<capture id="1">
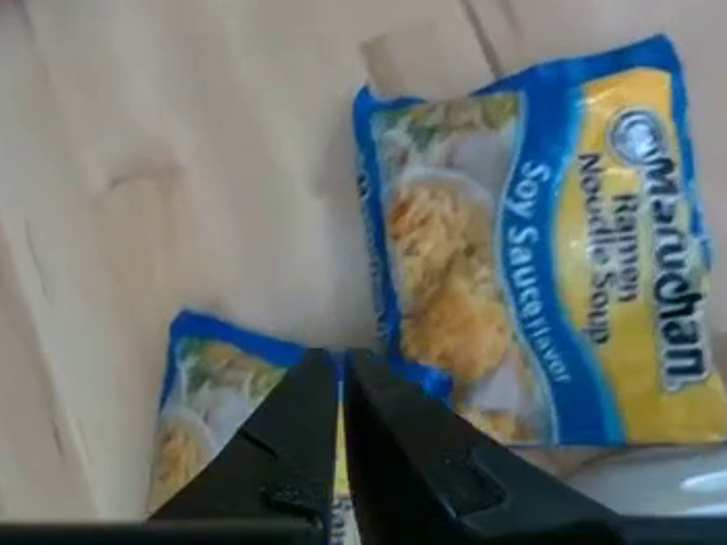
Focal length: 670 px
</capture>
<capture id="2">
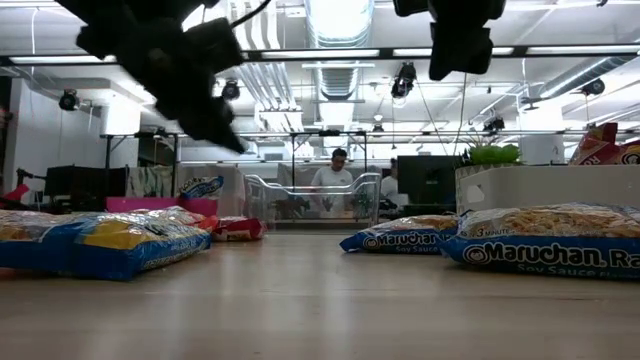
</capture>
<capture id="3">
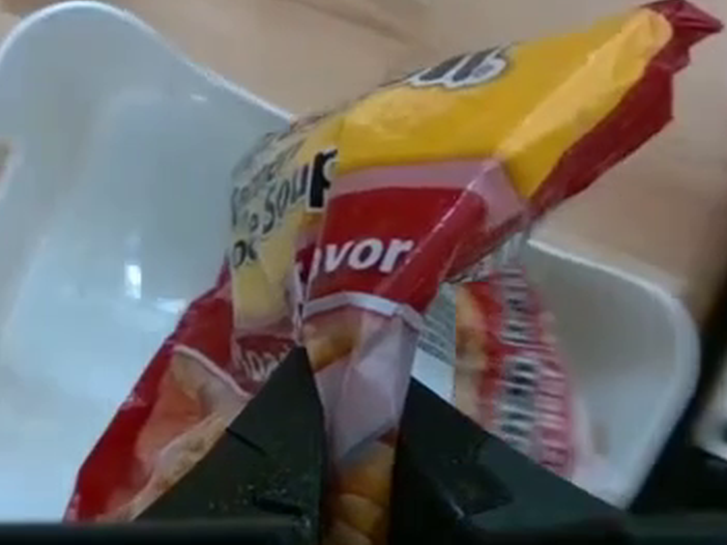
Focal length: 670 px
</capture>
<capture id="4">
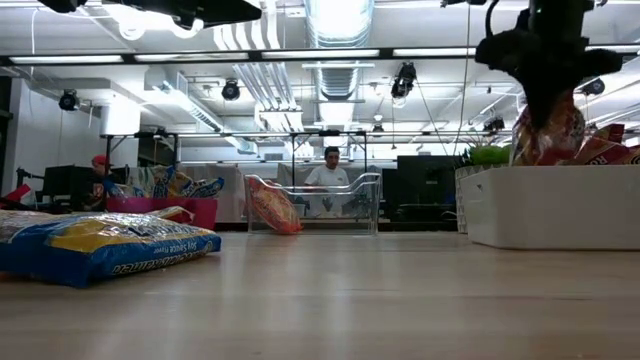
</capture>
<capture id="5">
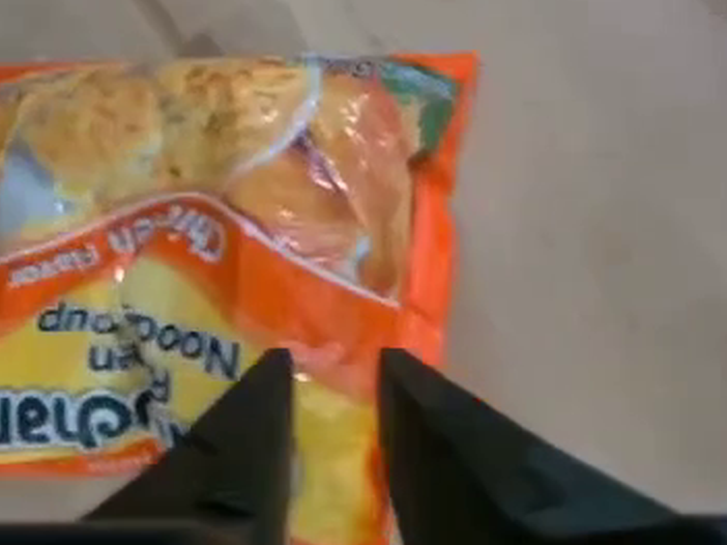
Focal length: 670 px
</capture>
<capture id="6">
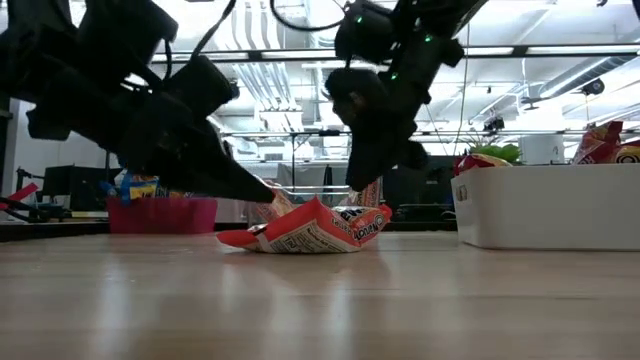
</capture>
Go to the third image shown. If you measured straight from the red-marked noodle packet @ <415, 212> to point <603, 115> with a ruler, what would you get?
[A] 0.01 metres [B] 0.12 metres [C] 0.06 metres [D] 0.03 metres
[D] 0.03 metres
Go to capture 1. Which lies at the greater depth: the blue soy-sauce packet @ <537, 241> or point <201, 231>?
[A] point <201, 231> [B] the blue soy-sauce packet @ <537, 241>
[A] point <201, 231>
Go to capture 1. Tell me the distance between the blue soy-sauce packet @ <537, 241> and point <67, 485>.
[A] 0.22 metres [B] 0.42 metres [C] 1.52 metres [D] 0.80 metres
[A] 0.22 metres
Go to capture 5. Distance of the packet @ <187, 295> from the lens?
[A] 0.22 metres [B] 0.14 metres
[B] 0.14 metres
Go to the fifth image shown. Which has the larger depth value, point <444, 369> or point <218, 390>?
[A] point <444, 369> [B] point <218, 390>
[A] point <444, 369>
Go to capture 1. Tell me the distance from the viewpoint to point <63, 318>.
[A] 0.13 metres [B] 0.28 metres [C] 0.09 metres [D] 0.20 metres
[B] 0.28 metres
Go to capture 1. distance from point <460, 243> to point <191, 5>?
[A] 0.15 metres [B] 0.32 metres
[A] 0.15 metres
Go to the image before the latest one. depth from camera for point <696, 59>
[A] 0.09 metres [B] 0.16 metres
[B] 0.16 metres
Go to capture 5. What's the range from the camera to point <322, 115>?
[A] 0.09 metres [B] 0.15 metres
[B] 0.15 metres
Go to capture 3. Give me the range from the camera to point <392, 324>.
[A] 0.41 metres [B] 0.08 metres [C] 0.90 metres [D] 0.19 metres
[B] 0.08 metres
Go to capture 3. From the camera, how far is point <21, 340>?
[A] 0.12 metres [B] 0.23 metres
[B] 0.23 metres
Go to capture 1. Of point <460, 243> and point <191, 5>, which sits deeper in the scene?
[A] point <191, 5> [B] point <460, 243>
[A] point <191, 5>
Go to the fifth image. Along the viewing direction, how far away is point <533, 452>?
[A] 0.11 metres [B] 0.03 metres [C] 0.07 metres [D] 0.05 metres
[C] 0.07 metres
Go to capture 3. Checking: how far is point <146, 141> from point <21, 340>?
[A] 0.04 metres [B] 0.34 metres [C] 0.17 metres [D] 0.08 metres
[D] 0.08 metres
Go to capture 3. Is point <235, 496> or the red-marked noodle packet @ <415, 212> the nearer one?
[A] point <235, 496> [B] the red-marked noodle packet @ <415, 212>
[A] point <235, 496>
